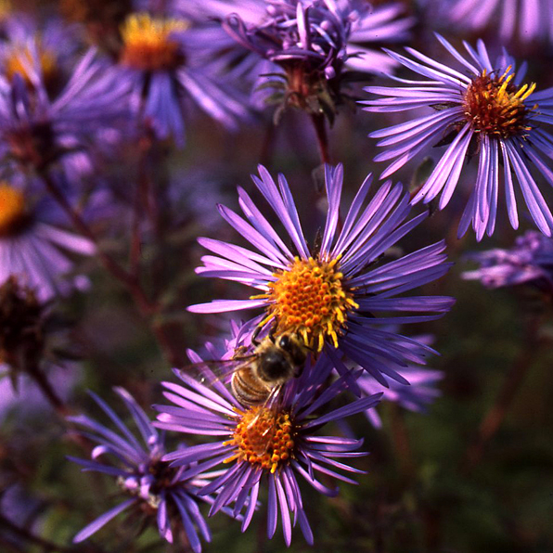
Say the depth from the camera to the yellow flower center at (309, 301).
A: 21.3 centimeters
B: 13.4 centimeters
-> B
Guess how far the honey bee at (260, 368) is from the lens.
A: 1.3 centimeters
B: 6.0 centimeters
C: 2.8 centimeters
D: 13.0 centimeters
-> D
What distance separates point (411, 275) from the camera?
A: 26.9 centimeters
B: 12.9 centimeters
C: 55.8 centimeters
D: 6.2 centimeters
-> B
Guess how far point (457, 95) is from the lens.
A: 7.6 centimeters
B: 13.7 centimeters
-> B
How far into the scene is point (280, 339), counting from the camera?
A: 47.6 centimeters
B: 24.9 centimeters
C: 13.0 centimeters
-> C
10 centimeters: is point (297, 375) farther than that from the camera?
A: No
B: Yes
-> B
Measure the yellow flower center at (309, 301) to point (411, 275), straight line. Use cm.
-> 1.4 centimeters.
